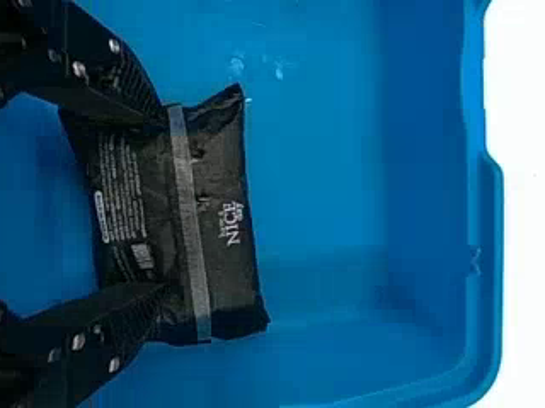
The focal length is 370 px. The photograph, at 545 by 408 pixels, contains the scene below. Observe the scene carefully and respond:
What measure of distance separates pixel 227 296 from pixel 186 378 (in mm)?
43

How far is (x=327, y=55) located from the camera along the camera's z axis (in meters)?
0.228

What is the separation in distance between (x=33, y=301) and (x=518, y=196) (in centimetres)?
32.7

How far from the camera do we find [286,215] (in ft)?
0.732

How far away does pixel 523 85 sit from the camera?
276 mm

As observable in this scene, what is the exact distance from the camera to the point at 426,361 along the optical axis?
7.35 inches

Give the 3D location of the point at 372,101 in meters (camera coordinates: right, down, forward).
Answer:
(0.064, -0.066, 0.234)

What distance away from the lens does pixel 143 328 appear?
0.152 metres

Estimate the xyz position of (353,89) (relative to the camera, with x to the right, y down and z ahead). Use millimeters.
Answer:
(52, -73, 233)

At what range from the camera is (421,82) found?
203 millimetres

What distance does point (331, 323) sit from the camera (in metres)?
0.224

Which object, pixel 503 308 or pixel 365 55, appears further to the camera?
pixel 365 55

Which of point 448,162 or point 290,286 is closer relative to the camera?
point 448,162

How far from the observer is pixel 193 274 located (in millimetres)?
180

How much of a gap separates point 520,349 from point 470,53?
235mm

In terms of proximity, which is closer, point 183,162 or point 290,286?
point 183,162

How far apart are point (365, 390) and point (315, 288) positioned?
0.070 meters

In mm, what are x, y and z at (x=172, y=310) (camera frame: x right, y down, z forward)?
(-48, 52, 182)

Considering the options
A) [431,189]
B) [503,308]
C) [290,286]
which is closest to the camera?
[503,308]

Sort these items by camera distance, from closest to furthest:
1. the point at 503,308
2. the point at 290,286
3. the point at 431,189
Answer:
the point at 503,308 < the point at 431,189 < the point at 290,286

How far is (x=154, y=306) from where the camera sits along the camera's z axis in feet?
0.528

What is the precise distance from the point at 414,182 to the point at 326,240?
2.49 inches

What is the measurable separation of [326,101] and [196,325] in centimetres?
15.0
